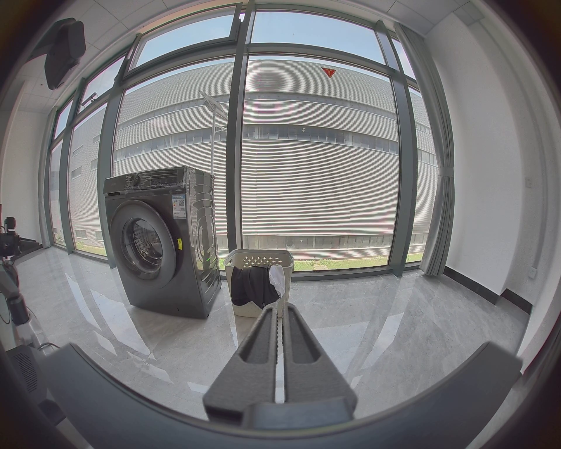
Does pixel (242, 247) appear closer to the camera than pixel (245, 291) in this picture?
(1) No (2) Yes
1

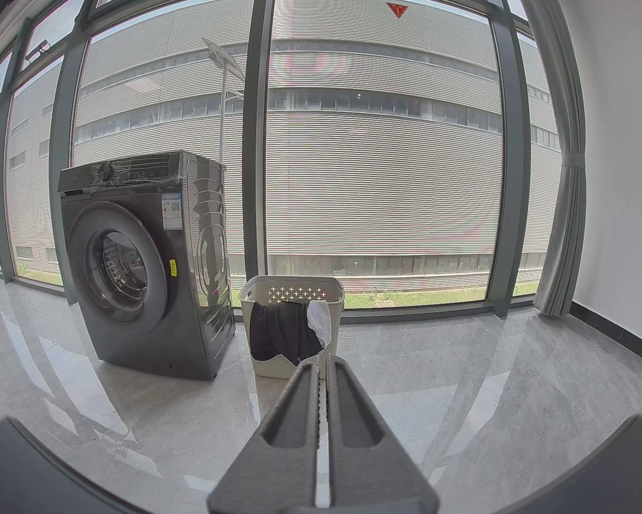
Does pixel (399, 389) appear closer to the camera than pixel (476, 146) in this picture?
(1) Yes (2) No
1

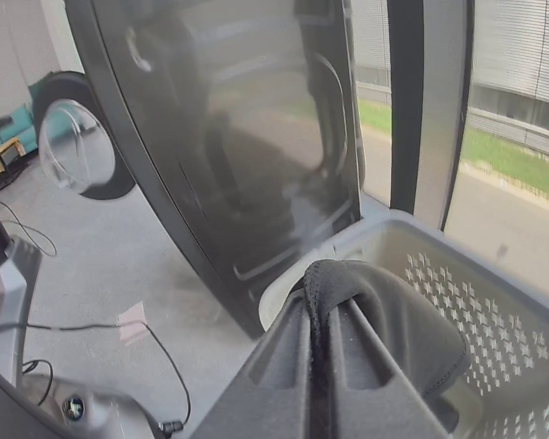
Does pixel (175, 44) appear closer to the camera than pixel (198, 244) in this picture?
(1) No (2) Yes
2

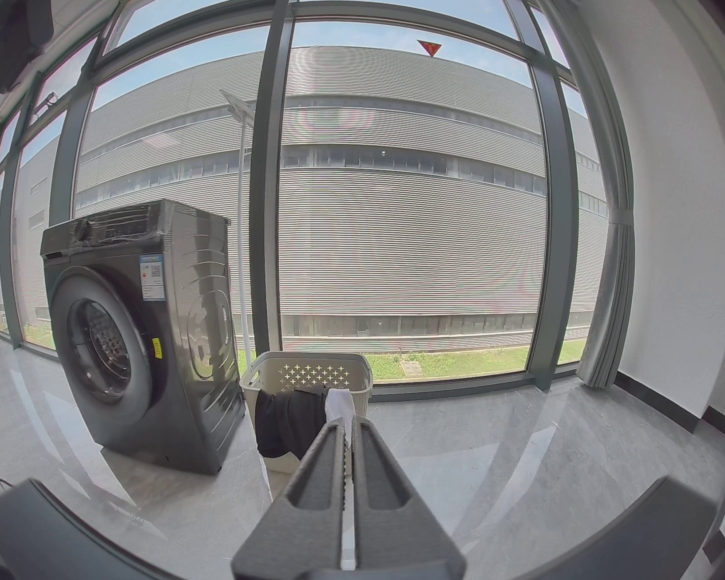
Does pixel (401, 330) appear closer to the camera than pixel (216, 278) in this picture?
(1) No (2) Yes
1

